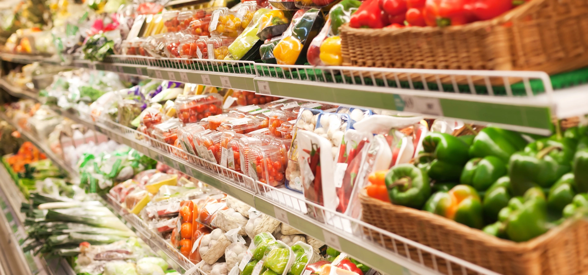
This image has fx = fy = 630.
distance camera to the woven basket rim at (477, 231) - 97 cm
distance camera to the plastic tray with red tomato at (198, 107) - 226 cm
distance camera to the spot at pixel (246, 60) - 159 cm
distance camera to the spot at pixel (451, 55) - 101 cm
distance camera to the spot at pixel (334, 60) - 125 cm
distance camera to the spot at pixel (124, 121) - 265 cm
